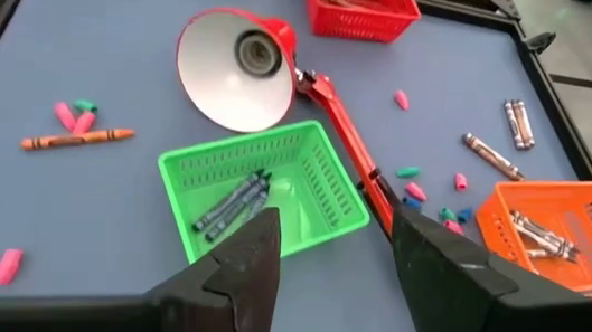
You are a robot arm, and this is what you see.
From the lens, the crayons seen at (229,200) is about 13 in away.
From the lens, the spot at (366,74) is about 19 in away.
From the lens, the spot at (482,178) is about 18 in away.
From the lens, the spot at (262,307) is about 3 in away.
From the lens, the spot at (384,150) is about 17 in away.
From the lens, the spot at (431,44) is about 22 in away.
